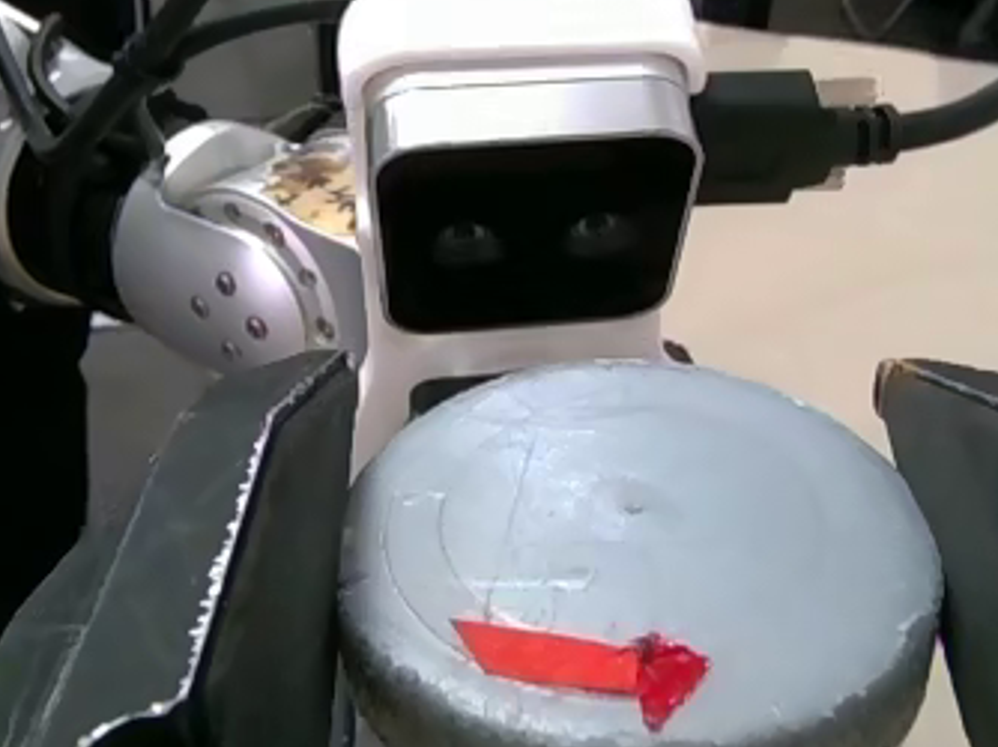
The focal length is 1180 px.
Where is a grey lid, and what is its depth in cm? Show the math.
Location: (602, 497)
Endpoints: (341, 589), (932, 622)
Size in the image = √((932 − 341)² + (622 − 589)²) = 592 px
True size ≈ 4.1 cm
Distance = focal length × true size / size in the image = 1180 × 4.1 / 592 = 8.2 cm
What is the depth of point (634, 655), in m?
0.076
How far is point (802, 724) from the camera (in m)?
0.073
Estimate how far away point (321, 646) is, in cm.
8.1
